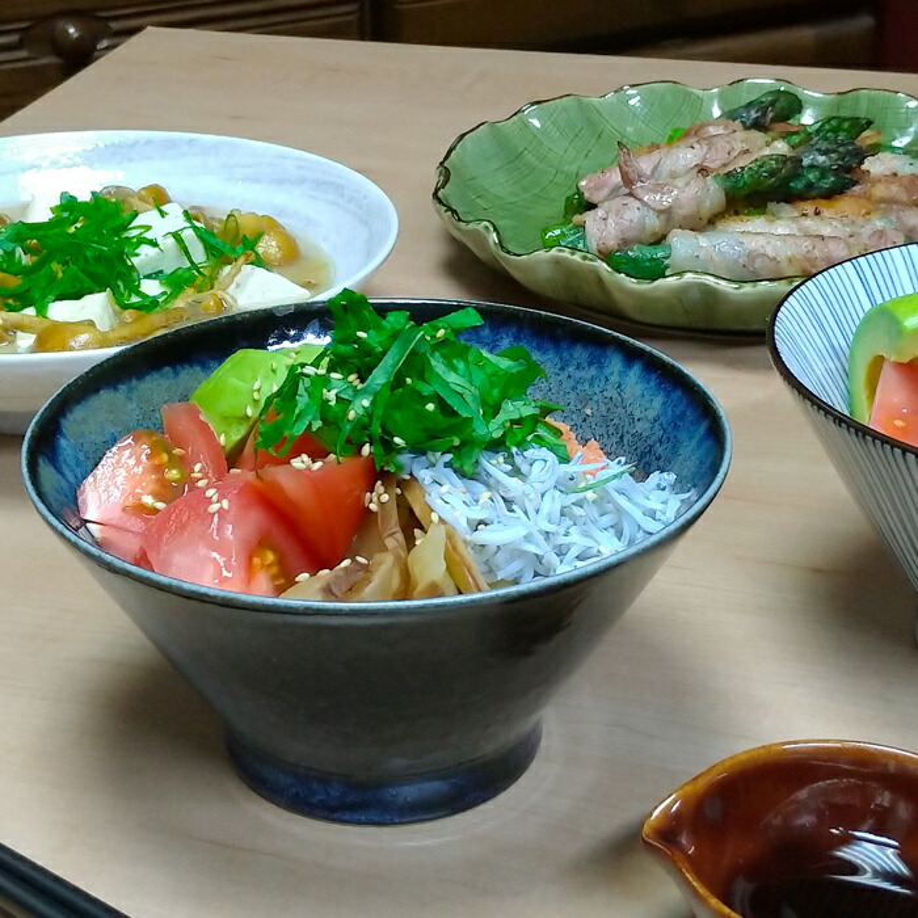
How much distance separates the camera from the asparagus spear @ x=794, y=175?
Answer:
around 71.8 cm
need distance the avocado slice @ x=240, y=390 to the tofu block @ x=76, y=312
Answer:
around 16.5 cm
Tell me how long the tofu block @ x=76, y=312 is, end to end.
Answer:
around 3.2 cm
